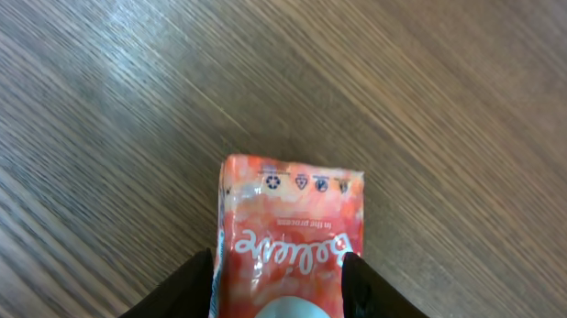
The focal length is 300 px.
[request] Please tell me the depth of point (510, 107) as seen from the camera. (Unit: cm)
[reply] 16.4 cm
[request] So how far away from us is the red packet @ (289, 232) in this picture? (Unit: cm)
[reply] 9.4 cm
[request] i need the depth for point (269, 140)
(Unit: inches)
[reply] 5.2 in
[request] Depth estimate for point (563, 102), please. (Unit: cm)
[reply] 17.3 cm
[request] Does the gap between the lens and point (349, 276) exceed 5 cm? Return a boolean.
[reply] True
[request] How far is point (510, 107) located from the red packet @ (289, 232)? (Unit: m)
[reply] 0.151 m
